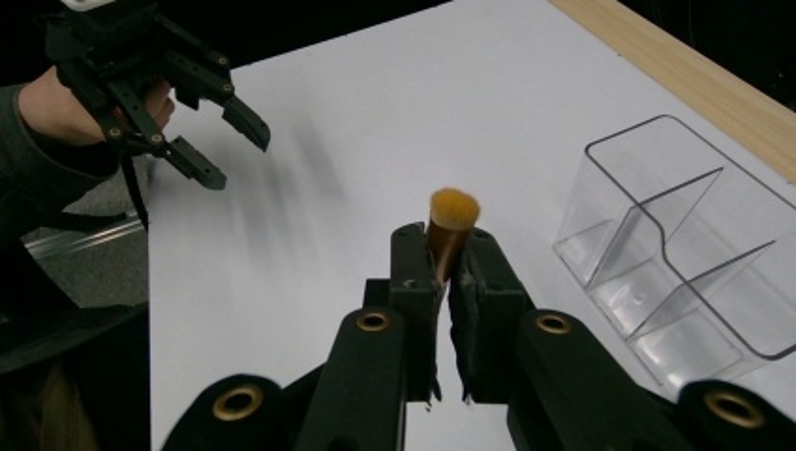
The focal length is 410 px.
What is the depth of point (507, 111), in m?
0.399
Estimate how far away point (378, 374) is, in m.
0.060
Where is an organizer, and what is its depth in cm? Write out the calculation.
Pixel: (637, 243)
Edge pixels: (606, 315), (768, 186)
Size in the image = sqrt((768 - 606)**2 + (315 - 186)**2) = 207 px
Physical size ~ 11.2 cm
Distance from the camera = focal length * physical size / size in the image = 410 * 11.2 / 207 = 22.2 cm
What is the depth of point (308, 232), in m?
0.345
